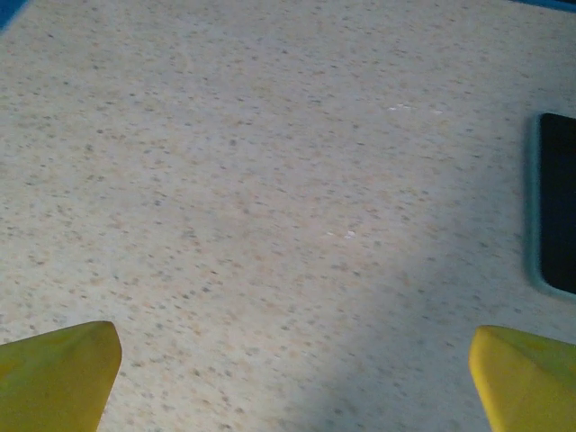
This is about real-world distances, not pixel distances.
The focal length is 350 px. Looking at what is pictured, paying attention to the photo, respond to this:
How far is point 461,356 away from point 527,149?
0.172 m

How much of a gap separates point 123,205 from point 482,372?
0.729ft

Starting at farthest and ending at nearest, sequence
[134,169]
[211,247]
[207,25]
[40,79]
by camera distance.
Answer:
[207,25], [40,79], [134,169], [211,247]

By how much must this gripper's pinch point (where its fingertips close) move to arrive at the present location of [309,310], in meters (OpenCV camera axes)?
(0.012, 0.023, 0.118)

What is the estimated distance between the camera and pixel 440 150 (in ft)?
0.877

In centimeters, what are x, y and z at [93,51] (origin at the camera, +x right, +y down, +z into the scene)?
(-16.6, -13.9, 29.5)

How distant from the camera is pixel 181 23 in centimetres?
31.5

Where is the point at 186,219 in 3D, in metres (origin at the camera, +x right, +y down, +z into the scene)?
(-0.067, 0.002, 0.233)

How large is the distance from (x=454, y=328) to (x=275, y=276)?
113 mm

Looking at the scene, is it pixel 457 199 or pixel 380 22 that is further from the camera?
pixel 380 22

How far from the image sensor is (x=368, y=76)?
11.71 inches

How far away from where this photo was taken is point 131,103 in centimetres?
27.3

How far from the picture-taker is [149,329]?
0.663 feet

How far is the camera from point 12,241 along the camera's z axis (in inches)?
8.68

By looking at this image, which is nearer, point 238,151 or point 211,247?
point 211,247

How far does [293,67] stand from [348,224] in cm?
15.0

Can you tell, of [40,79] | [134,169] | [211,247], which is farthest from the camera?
[40,79]

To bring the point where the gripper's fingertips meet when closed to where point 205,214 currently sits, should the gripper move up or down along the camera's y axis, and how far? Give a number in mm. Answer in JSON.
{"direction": "up", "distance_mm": 35}

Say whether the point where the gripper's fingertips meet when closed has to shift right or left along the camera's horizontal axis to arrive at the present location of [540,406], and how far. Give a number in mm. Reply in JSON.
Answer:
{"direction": "right", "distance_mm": 48}

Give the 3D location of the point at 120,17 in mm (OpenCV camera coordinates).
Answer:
(-152, -180, 315)

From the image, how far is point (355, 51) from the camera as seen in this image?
12.19 inches

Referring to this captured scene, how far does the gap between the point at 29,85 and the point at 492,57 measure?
397 mm

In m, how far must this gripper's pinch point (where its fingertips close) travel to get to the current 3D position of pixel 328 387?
0.120

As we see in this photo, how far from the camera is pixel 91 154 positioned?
0.251 meters

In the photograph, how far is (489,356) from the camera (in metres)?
0.084

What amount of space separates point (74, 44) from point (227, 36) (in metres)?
0.131

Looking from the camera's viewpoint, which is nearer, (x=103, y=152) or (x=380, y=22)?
(x=103, y=152)
